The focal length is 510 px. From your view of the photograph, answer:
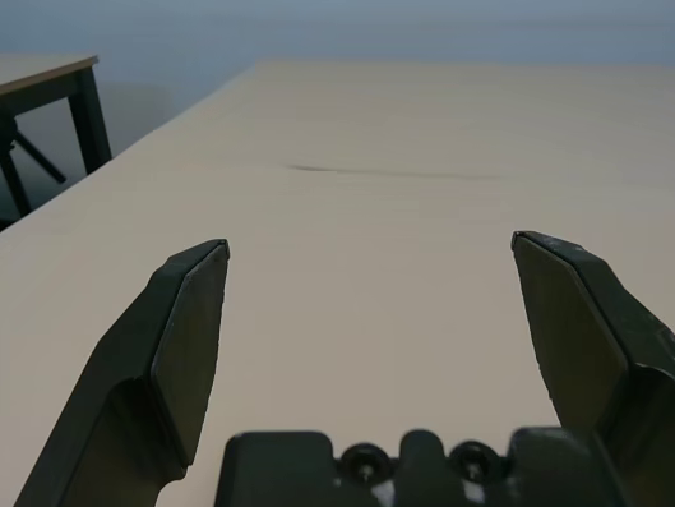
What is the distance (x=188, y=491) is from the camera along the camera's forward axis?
190 millimetres

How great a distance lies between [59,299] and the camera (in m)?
0.295

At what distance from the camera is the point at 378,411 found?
225 mm

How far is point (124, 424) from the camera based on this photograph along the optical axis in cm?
7.9

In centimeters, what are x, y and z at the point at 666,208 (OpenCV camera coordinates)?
(26.9, -3.7, 40.8)

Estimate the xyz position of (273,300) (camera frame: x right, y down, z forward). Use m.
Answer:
(-0.037, 0.027, 0.297)

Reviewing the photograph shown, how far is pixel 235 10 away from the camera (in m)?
1.194

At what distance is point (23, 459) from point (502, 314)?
0.237 m

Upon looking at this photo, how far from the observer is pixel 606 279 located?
0.304 feet

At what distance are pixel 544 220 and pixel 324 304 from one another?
7.90 inches

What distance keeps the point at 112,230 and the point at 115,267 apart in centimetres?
5.9

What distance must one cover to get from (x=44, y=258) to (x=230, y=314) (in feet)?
0.488

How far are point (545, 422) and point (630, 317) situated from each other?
155 mm

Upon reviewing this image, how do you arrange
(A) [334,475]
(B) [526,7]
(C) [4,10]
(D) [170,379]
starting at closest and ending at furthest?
(A) [334,475] → (D) [170,379] → (B) [526,7] → (C) [4,10]

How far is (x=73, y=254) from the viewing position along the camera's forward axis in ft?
1.119

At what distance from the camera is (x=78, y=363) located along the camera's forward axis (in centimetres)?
24.8

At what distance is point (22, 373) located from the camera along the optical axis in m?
0.241

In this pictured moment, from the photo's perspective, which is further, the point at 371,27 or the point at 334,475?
the point at 371,27

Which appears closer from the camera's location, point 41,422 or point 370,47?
point 41,422

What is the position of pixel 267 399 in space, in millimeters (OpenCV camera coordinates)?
(-32, 66, 231)

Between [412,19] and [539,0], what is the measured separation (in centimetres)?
24.9

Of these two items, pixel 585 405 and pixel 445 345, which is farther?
pixel 445 345

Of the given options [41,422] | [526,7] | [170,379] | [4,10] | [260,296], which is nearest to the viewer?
[170,379]
